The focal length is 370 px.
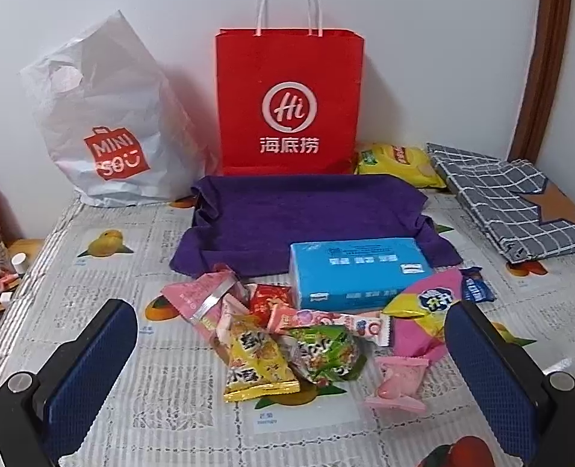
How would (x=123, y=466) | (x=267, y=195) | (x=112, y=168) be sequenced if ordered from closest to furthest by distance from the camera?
(x=123, y=466) → (x=112, y=168) → (x=267, y=195)

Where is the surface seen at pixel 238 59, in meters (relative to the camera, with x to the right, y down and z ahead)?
(-0.074, -0.256, 0.502)

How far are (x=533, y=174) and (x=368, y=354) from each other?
57.5 centimetres

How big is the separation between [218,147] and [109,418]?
52.3cm

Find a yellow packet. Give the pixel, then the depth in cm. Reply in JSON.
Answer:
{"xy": [259, 366], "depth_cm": 31.0}

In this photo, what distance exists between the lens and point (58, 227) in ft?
1.74

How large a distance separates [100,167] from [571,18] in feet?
3.14

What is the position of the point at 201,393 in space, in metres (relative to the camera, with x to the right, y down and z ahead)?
(-0.082, 0.155, 0.326)

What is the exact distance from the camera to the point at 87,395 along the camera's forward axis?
0.08 meters

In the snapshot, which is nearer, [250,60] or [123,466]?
[123,466]

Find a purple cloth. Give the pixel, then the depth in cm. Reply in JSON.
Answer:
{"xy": [310, 219], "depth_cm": 57.1}

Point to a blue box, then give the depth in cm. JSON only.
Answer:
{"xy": [356, 273], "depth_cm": 39.1}

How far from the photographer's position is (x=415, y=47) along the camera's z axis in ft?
2.00

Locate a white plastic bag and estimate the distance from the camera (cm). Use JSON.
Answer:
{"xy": [112, 129], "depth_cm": 49.1}

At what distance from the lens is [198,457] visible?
273mm

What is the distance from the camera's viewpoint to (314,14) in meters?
0.56

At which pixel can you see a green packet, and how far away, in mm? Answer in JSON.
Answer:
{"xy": [329, 351], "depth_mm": 319}

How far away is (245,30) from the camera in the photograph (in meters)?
0.55

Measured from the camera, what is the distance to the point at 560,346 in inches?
13.81

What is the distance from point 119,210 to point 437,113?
0.64 metres

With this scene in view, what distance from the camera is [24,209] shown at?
0.73 m

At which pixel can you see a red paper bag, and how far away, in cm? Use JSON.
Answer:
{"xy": [291, 98], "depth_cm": 54.8}

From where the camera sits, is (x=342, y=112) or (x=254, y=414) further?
(x=342, y=112)
